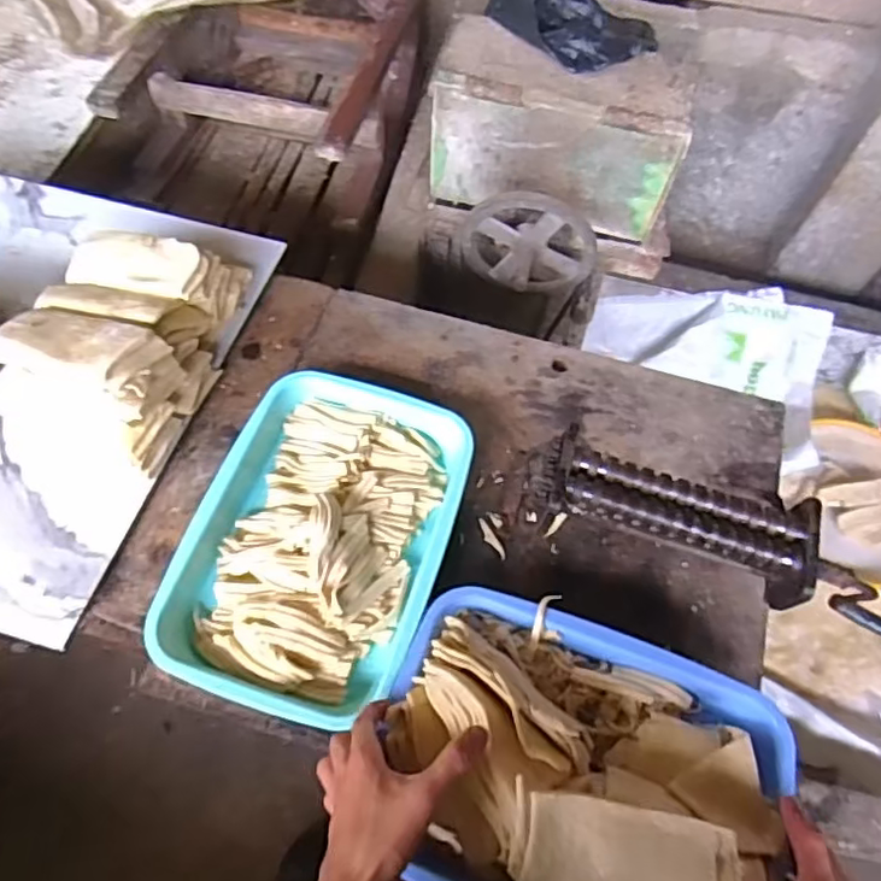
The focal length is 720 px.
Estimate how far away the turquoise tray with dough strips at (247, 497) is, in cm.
67.4
